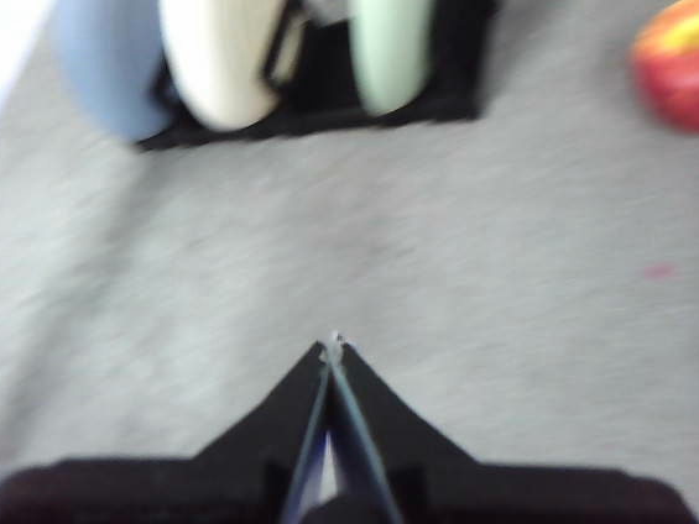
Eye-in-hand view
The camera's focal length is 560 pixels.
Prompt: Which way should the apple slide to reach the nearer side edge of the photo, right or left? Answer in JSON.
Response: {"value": "right"}

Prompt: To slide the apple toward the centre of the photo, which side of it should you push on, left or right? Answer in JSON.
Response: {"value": "right"}

